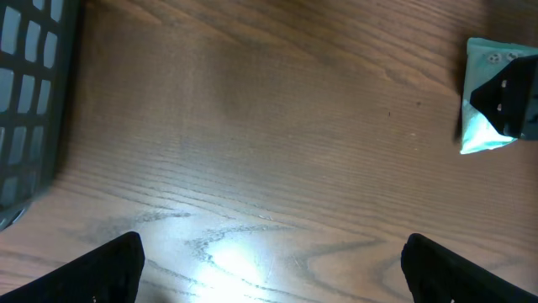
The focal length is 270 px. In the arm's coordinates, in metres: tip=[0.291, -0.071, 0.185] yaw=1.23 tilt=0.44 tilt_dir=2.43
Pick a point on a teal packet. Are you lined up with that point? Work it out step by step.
Teal packet: pixel (490, 54)
Going straight down, the gripper lands at: (238, 174)
Offset right in the image ~ 0.273 m
Offset up in the image ~ 0.134 m
Image right, in the arm's axes = (cos(yaw), sin(yaw)) = (cos(1.23), sin(1.23)) = (0.334, 0.942)
Image up, in the arm's axes = (-sin(yaw), cos(yaw)) = (-0.942, 0.334)
Move = offset right * image right + offset up * image up = 0.273 * (0.334, 0.942) + 0.134 * (-0.942, 0.334) = (-0.035, 0.302) m
Goal = tip + move = (0.291, -0.071) + (-0.035, 0.302) = (0.256, 0.231) m
Distance to move = sqrt((-0.035)**2 + 0.302**2) = 0.304 m
Lined up (within 0.02 m)? 0.304 >= 0.02, so no
